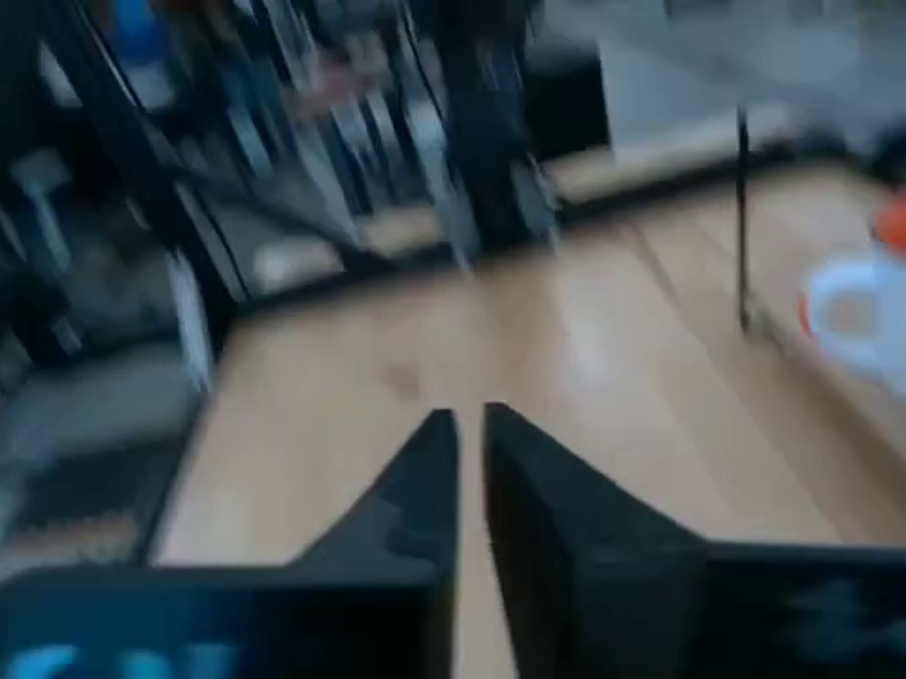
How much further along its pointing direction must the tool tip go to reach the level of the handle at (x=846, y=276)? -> 22.4 cm.
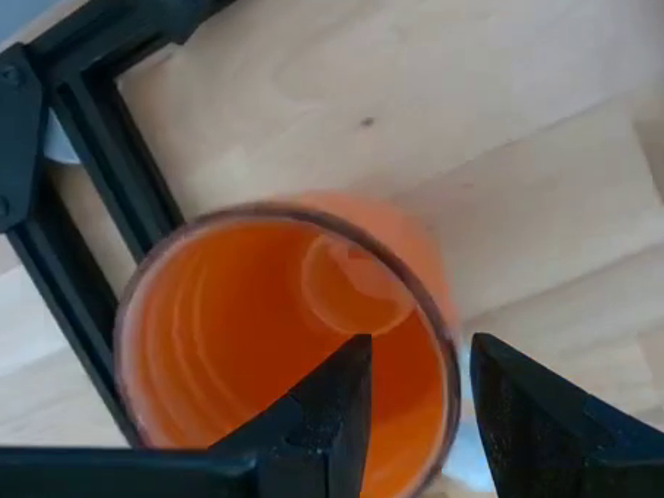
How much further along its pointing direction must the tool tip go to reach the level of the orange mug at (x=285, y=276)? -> 8.2 cm.
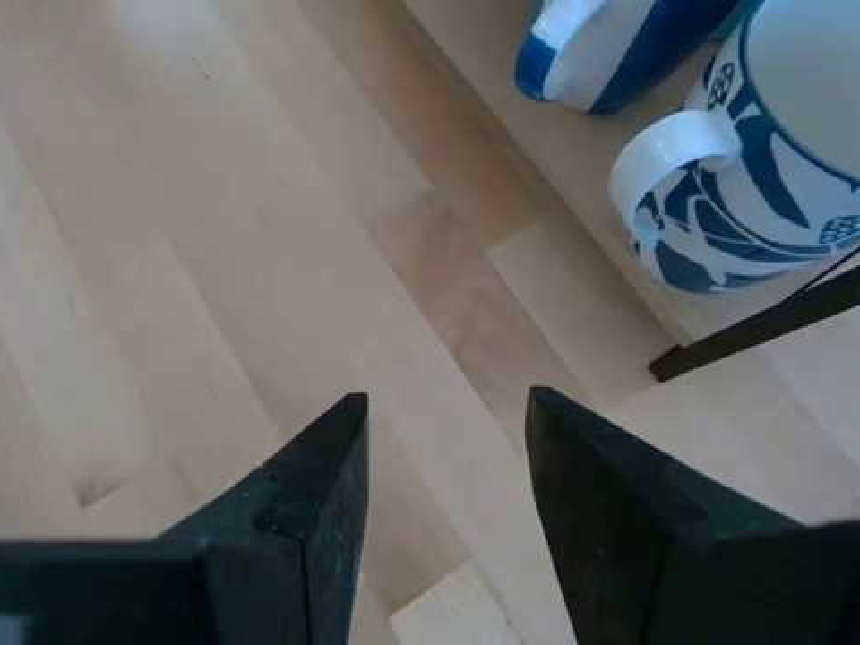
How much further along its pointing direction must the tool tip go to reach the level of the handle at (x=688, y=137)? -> 9.3 cm.
